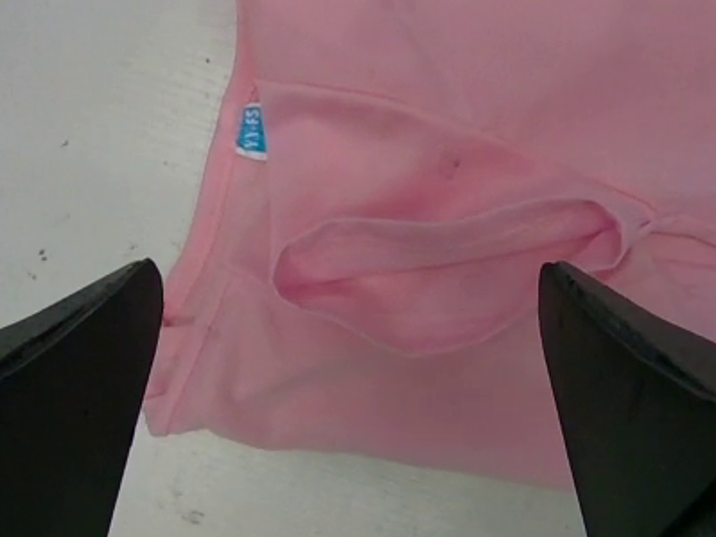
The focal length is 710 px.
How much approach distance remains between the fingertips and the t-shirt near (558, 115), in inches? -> 5.5 inches
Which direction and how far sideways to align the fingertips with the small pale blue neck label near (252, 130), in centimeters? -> left by 5.2 centimeters
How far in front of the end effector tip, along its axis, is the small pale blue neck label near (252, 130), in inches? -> 5.5 inches
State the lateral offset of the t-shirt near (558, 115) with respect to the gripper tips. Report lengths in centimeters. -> right by 8.2 centimeters
